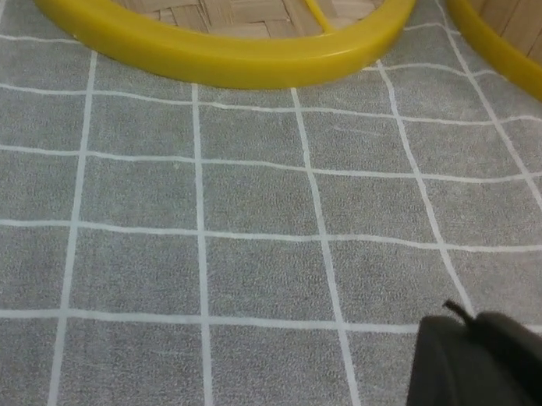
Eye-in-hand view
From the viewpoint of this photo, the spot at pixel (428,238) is 28.6 centimeters away.
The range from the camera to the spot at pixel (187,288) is 24.2 centimeters.
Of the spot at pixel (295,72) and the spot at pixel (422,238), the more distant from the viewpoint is the spot at pixel (295,72).
